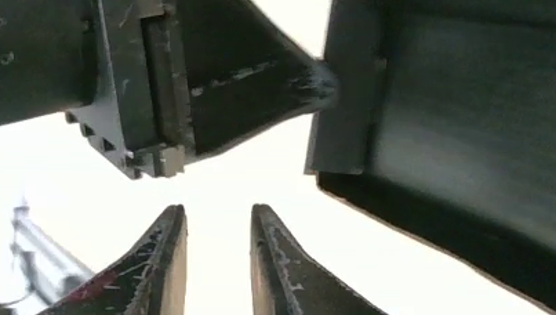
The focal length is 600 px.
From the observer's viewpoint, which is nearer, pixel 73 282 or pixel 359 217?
pixel 359 217

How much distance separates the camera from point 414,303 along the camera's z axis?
0.240 metres

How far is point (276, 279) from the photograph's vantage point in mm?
102

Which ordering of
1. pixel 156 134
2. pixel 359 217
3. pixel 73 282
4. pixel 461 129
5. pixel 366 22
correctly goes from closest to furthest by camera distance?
pixel 156 134 < pixel 461 129 < pixel 366 22 < pixel 359 217 < pixel 73 282

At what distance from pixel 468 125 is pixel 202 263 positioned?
201 millimetres

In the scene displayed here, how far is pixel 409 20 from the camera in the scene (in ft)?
0.782

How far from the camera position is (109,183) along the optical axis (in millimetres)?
478

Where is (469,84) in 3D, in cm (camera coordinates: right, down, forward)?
(6.8, -2.6, 21.8)

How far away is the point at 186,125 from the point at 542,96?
0.378ft

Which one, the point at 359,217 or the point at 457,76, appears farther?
the point at 359,217

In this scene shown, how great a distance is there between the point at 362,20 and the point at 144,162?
11.7cm

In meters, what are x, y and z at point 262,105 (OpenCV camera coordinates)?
(-0.006, -0.019, 0.219)

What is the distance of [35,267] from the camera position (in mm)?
622

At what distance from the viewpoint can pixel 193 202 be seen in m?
0.373

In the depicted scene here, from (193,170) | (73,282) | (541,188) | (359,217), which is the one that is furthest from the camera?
(73,282)

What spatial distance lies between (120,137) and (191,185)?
0.210 m

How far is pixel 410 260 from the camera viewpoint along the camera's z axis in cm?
24.1

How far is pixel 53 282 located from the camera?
1.900 ft

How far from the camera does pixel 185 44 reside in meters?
0.191

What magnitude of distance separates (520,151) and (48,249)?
50.9cm

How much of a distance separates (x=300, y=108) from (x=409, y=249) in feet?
0.233

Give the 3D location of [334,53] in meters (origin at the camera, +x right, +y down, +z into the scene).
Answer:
(0.022, -0.042, 0.241)

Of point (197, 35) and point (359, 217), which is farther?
point (359, 217)
